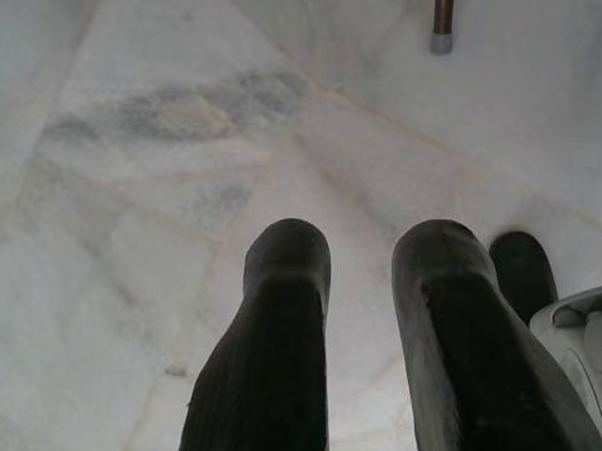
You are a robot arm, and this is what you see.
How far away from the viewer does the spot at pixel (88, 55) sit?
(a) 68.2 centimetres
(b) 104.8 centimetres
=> (a) 68.2 centimetres
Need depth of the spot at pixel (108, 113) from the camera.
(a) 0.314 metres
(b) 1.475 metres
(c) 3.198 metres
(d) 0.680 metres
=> (d) 0.680 metres
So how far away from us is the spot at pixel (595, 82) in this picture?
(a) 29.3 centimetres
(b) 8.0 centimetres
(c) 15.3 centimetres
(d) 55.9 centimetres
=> (d) 55.9 centimetres
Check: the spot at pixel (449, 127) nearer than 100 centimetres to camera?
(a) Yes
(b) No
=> (a) Yes
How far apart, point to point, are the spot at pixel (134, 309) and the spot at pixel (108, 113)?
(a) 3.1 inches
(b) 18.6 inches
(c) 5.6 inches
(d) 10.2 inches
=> (d) 10.2 inches
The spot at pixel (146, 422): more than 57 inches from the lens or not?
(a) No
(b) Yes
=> (a) No
